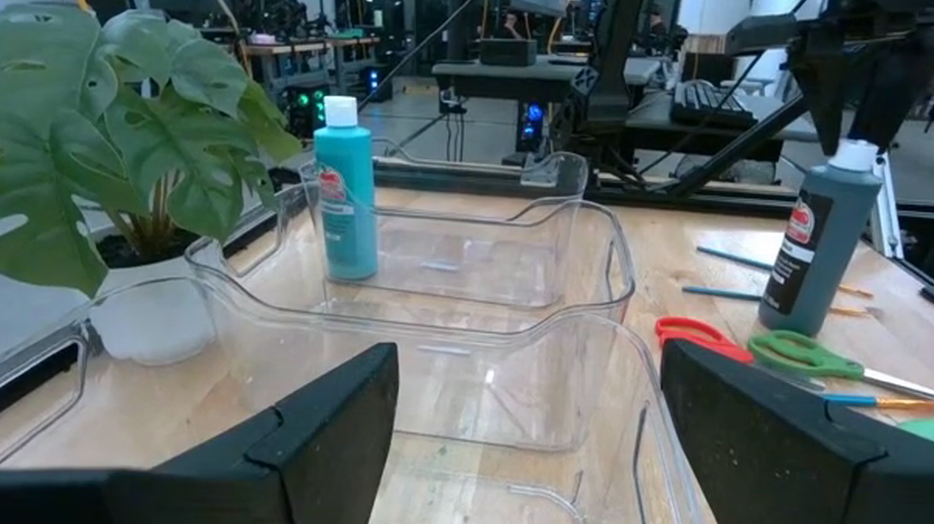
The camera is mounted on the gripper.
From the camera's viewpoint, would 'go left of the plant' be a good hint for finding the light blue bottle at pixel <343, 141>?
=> No.
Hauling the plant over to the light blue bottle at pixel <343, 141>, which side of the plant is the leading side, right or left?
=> Right.
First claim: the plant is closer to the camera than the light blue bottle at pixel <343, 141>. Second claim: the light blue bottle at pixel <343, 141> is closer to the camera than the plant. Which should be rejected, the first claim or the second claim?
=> The second claim.
